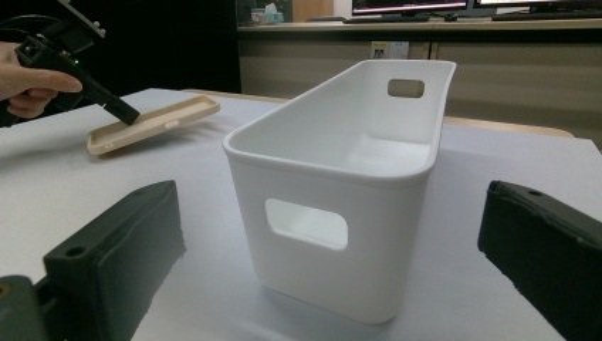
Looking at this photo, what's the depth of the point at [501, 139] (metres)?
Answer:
Its depth is about 0.368 m.
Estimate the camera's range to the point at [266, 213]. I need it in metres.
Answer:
0.152 m from the camera.
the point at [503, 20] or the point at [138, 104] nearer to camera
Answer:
The point at [138, 104] sits closer.
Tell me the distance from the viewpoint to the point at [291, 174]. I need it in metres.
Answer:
The point at [291, 174] sits about 0.129 m away.
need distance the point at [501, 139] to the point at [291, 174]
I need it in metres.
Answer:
About 0.345 m.
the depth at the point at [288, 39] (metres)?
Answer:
Depth: 1.294 m.
